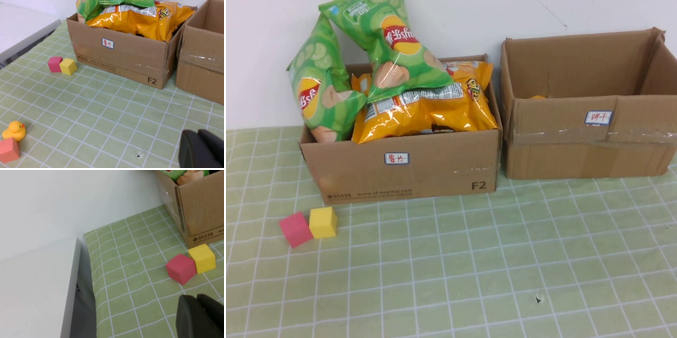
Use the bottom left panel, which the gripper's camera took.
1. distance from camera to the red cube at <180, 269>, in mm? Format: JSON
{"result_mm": 412}
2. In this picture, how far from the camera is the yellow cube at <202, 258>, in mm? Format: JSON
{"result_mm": 412}
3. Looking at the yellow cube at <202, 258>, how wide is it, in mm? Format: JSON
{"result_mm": 38}
